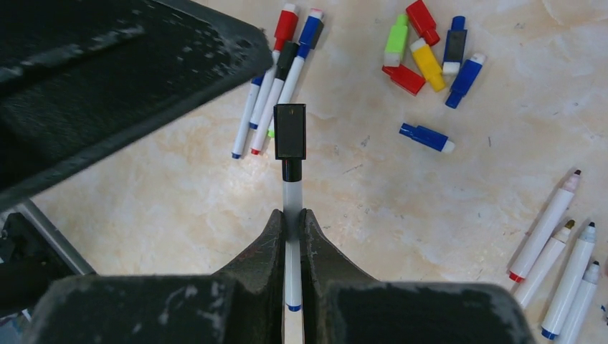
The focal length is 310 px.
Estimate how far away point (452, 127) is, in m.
0.23
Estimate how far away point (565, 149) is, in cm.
21.0
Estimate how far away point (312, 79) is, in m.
0.27
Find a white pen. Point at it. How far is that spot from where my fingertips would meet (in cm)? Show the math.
Where the fingertips would meet: at (295, 216), depth: about 14.9 cm
White pen: at (564, 195), depth: about 20.5 cm
Forward = object depth - fingertip depth = 20.5 - 14.9 = 5.6 cm
Right of the fingertips: about 17.8 cm
Down from the fingertips: about -0.6 cm
Total distance = sqrt(forward^2 + right^2 + down^2) = sqrt(5.6^2 + 17.8^2 + (-0.6)^2) = 18.7 cm
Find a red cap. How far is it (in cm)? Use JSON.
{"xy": [287, 18], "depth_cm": 26.5}
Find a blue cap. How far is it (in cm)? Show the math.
Position in the image: (421, 134)
Opposite edges: (401, 126), (445, 144)
Span in the image = sqrt((445 - 401)^2 + (144 - 126)^2) = 48 px
True span: about 3.4 cm
Depth = focal length * true span / span in the image = 310 * 3.4 / 48 = 22.0 cm
